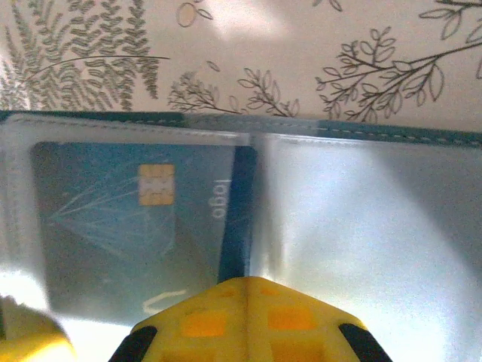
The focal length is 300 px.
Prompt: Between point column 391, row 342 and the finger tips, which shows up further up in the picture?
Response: The finger tips.

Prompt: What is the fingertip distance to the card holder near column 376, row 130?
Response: ~0.061 m.

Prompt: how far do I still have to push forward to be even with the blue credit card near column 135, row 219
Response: ~0.010 m.

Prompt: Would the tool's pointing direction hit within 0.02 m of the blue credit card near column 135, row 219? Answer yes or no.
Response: No.

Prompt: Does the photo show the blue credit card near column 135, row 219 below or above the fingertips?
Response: Above.

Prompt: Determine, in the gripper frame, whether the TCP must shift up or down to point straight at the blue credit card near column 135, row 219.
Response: Up.

